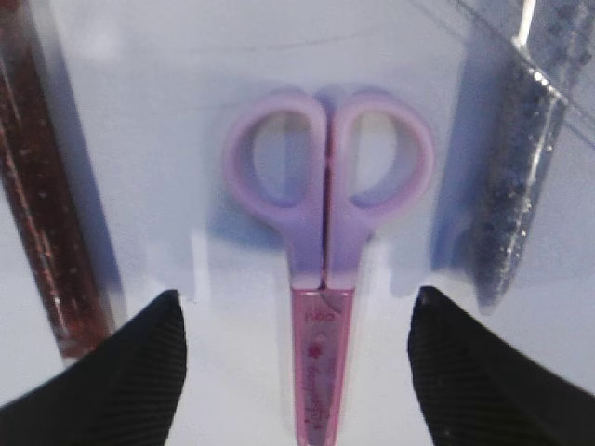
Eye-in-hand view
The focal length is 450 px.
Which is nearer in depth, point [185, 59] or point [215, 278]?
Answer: Pretty sure it's point [185, 59].
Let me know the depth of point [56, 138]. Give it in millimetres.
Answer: Looks like 116 mm.
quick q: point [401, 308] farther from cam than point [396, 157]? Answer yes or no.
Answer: Yes
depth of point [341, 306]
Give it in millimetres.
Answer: Maybe 132 mm.
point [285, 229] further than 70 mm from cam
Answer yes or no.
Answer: Yes
